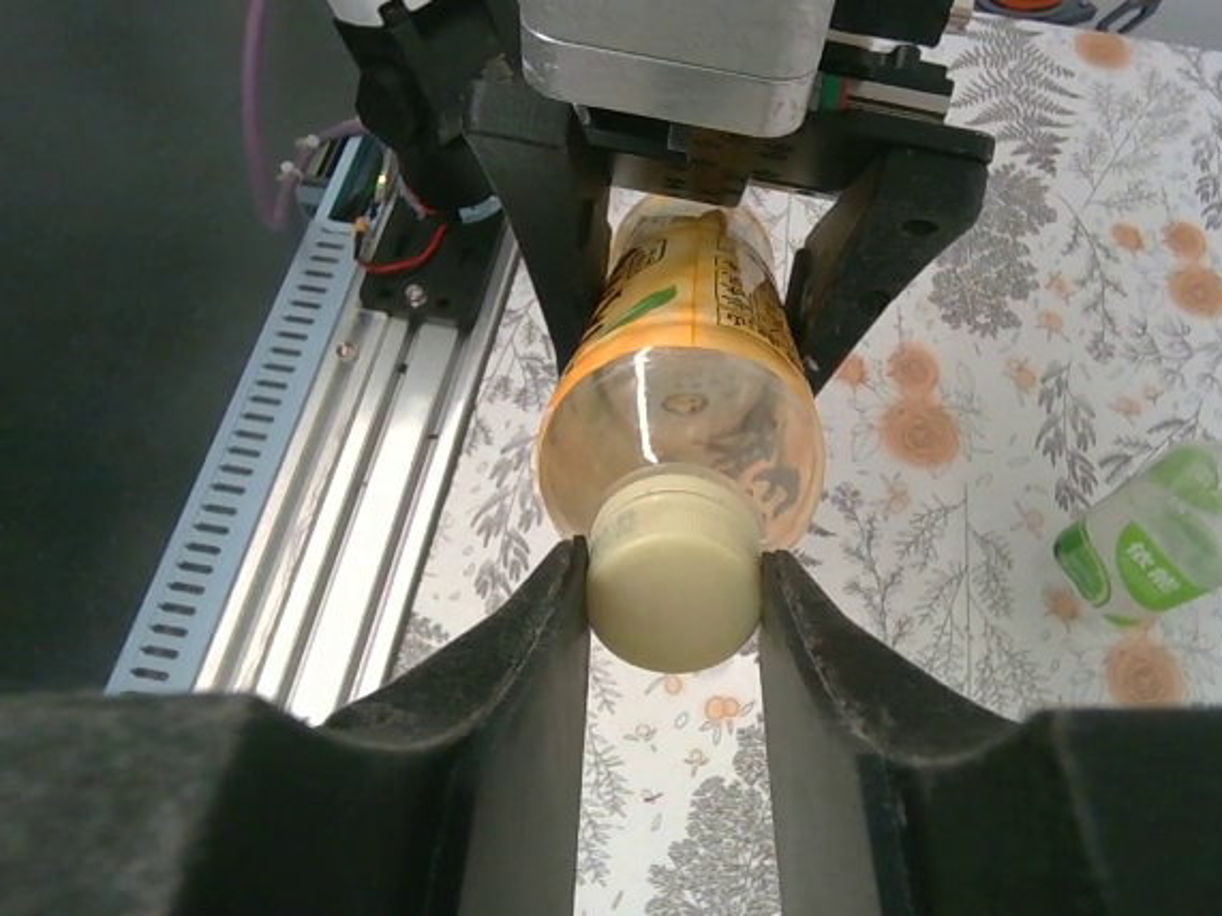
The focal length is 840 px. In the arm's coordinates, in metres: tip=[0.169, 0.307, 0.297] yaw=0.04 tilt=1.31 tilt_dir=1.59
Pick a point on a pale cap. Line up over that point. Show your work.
Pale cap: pixel (670, 570)
Where the gripper would land: (679, 567)
Gap right in the picture ~ -0.002 m
Gap up in the picture ~ -0.006 m
Picture right, in the arm's axes = (cos(yaw), sin(yaw)) = (cos(0.04), sin(0.04)) = (0.999, 0.040)
Picture up, in the arm's axes = (-sin(yaw), cos(yaw)) = (-0.040, 0.999)
Move = gap right * picture right + gap up * picture up = -0.002 * (0.999, 0.040) + (-0.006) * (-0.040, 0.999) = (-0.002, -0.006) m
New position = tip + move = (0.169, 0.307) + (-0.002, -0.006) = (0.167, 0.301) m
Distance to move = sqrt((-0.002)**2 + (-0.006)**2) = 0.006 m
Lined up to begin with (within 0.02 m)? 0.006 < 0.02, so yes
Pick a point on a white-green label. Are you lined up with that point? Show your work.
White-green label: pixel (1178, 531)
Where the gripper would land: (679, 567)
Gap right in the picture ~ 0.219 m
Gap up in the picture ~ 0.077 m
Picture right, in the arm's axes = (cos(yaw), sin(yaw)) = (cos(0.04), sin(0.04)) = (0.999, 0.040)
Picture up, in the arm's axes = (-sin(yaw), cos(yaw)) = (-0.040, 0.999)
Move = gap right * picture right + gap up * picture up = 0.219 * (0.999, 0.040) + 0.077 * (-0.040, 0.999) = (0.216, 0.086) m
New position = tip + move = (0.169, 0.307) + (0.216, 0.086) = (0.385, 0.393) m
Distance to move = sqrt(0.216**2 + 0.086**2) = 0.232 m
Lined up (within 0.02 m)? 0.232 >= 0.02, so no
